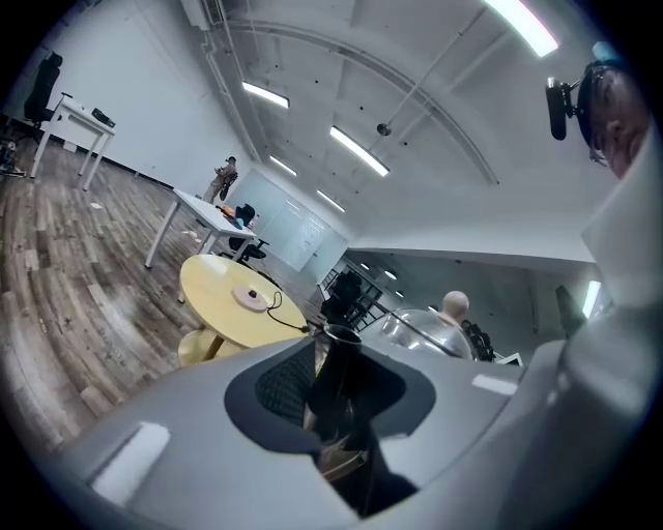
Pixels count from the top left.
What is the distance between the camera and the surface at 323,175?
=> 221.2in
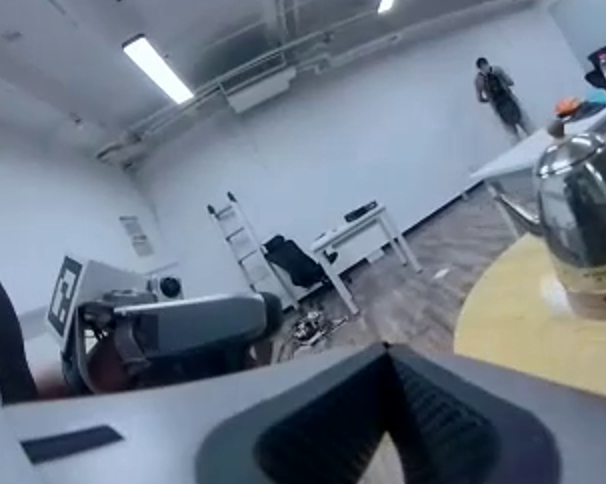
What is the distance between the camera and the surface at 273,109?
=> 165.5in
